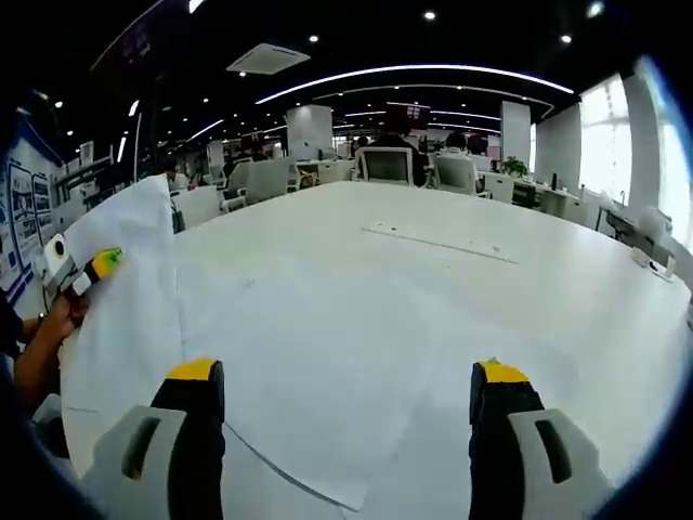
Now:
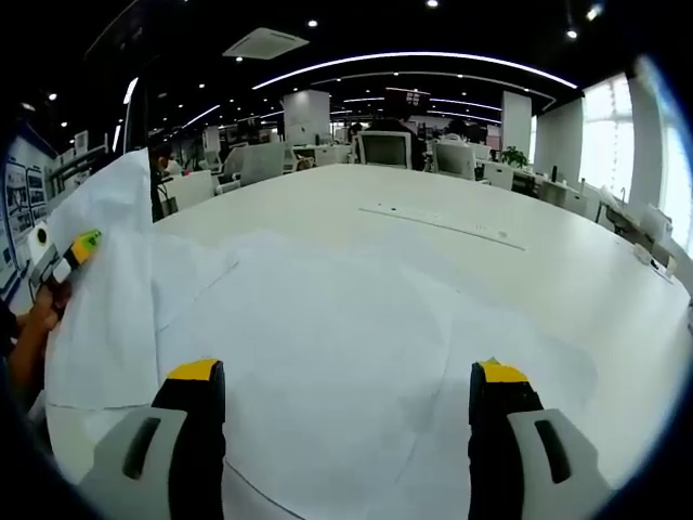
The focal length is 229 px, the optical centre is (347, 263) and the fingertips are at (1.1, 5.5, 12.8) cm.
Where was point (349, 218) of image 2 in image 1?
[351, 238]
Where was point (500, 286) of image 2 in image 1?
[492, 300]
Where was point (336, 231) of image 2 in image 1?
[340, 251]
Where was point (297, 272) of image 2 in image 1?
[305, 290]
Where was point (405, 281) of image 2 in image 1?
[403, 297]
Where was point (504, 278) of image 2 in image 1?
[496, 293]
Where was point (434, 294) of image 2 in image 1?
[430, 309]
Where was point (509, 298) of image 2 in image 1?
[500, 311]
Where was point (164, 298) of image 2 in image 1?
[184, 314]
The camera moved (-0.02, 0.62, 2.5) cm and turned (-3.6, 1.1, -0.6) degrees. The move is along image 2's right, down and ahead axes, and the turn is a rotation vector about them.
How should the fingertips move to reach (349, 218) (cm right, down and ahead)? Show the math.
Match in image 1: (351, 238)
Lens distortion: small
With the camera's turn undone = (351, 238) rotated by (3.6, -1.1, 0.6) degrees = (347, 223)
Shift in y = 223 − 218 = 5 px, too small to triangulate
Estimated depth ≈ 35.7 cm
Right of the camera = (x − centre x) × depth / focal length = (349 − 347) × 35.7 / 229 = 0.3 cm
Down from the camera = (y − centre y) × depth / focal length = (218 − 263) × 35.7 / 229 = -7.0 cm
From the fingertips = (right, down, depth) − fingertips = (0.3, -7.0, 35.7) − (1.1, 5.5, 12.8) = (-0.8, -12.5, 22.9) cm
Between the fingers? no
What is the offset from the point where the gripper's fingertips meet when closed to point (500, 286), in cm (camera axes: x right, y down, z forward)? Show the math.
Match in image 1: (492, 300)
Lens distortion: too large to triangulate
Estimated depth ≈ 19.6 cm
Right of the camera ≈ 15.8 cm
Down from the camera ≈ 2.4 cm
From the fingertips = (right, down, depth) − fingertips = (15.8, 2.4, 19.6) − (1.1, 5.5, 12.8) = (14.7, -3.1, 6.8) cm
Between the fingers? no
